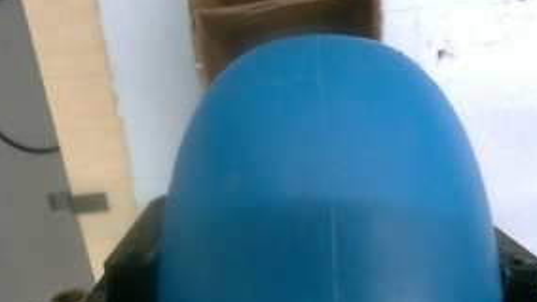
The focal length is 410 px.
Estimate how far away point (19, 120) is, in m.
1.106
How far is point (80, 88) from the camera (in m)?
0.420
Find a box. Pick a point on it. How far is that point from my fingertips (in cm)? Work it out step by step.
Where the fingertips would meet: at (299, 234), depth ≈ 11.4 cm
Box: at (247, 12), depth ≈ 21.8 cm
Forward = object depth - fingertip depth = 21.8 - 11.4 = 10.4 cm
Right of the fingertips ≈ -1.8 cm
Down from the fingertips ≈ -11.1 cm
Total distance = √(forward² + right² + down²) = √(10.4² + (-1.8)² + (-11.1)²) = 15.3 cm
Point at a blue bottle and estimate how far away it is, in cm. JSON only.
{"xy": [329, 249], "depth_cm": 6.6}
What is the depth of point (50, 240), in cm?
120.7
